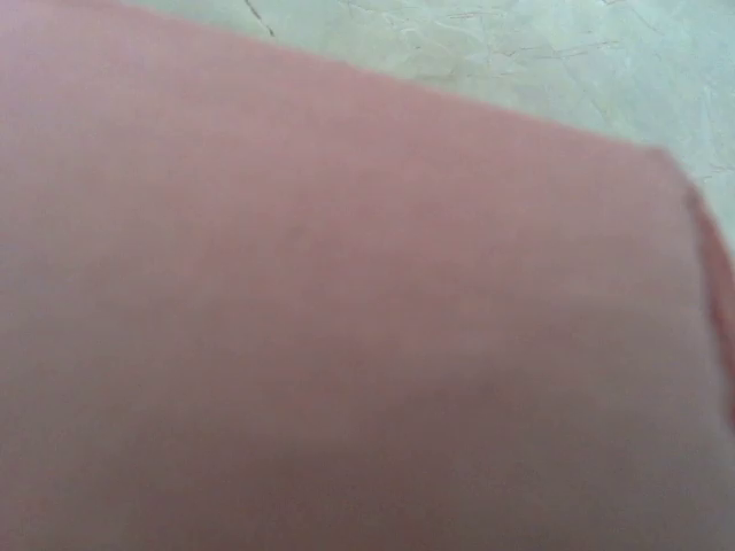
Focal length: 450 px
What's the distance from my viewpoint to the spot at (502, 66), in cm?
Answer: roughly 15.0 centimetres
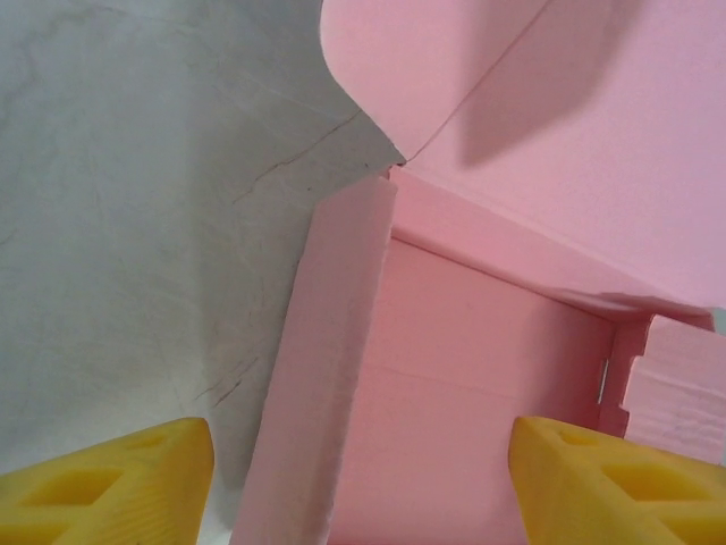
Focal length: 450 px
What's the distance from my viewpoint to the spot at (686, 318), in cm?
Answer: roughly 17.4 centimetres
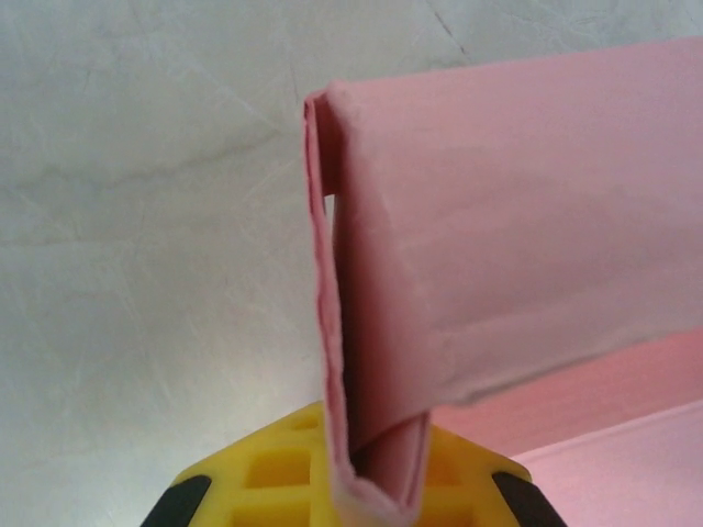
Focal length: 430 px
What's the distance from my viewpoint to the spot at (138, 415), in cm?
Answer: roughly 11.8 centimetres
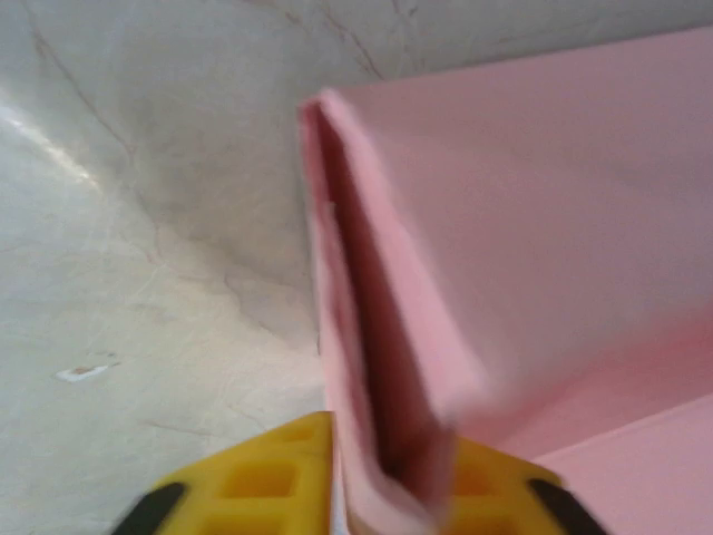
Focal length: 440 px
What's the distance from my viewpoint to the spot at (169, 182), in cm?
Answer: roughly 6.1 centimetres
